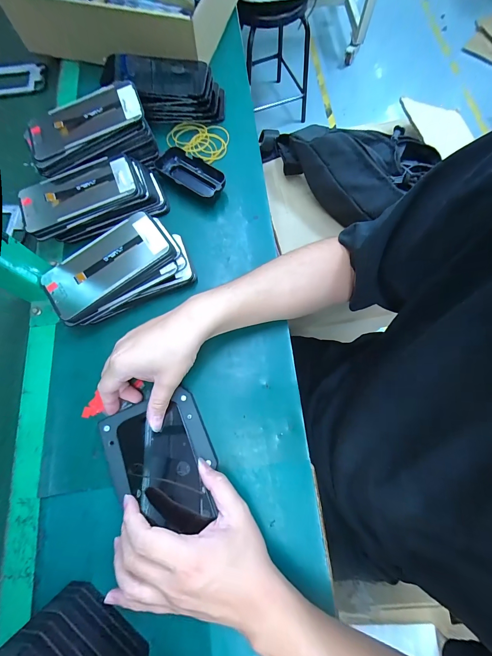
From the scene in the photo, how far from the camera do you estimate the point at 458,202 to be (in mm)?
228

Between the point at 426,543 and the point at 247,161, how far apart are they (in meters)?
0.559

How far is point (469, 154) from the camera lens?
23.5 centimetres

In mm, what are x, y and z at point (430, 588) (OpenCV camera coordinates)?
(194, 273, 296)

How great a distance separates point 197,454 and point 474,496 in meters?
0.254

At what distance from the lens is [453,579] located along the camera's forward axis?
26.2cm

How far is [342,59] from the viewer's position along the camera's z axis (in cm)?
169.1

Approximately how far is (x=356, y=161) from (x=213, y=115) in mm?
245

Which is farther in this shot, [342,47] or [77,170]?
[342,47]

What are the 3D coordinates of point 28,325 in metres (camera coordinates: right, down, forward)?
(-0.296, -0.003, 0.383)

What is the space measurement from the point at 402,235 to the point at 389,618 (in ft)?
2.290

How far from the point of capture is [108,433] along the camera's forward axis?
0.328 metres

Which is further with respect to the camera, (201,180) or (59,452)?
(201,180)

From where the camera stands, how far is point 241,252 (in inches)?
16.02

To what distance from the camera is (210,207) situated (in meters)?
0.427

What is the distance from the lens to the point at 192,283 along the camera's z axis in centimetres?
38.4

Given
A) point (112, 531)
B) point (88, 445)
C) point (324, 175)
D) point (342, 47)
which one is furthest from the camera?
point (342, 47)

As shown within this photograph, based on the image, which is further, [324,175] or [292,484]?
[324,175]

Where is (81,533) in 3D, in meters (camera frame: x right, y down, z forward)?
(-0.179, 0.224, 0.307)

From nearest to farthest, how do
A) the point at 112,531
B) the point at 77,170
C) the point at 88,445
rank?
the point at 112,531 → the point at 88,445 → the point at 77,170

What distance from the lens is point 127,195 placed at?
0.378 meters

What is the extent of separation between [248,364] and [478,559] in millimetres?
271

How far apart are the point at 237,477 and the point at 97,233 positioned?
1.258 feet
